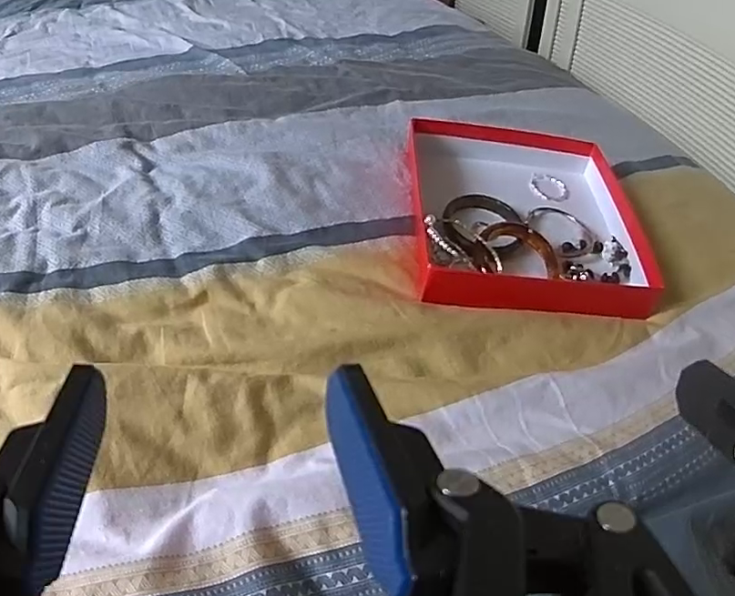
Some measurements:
Can you tell how far the surface at (496, 85) is from the camera?
=> 70.1 centimetres
Estimate depth: the shallow red box seen at (535, 292).
=> 39.8 centimetres
How far into the scene is the surface at (67, 441), counting from the camera?
=> 8.3 centimetres
